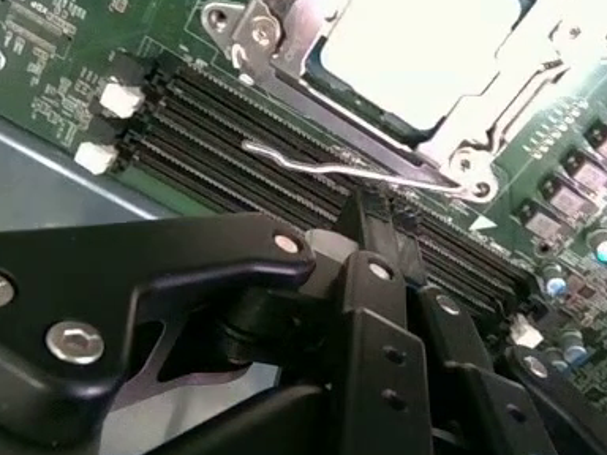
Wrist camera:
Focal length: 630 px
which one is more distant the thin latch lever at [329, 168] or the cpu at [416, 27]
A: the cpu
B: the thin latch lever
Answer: B: the thin latch lever
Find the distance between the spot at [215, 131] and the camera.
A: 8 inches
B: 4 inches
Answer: A: 8 inches
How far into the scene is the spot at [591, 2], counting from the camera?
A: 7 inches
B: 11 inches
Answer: A: 7 inches
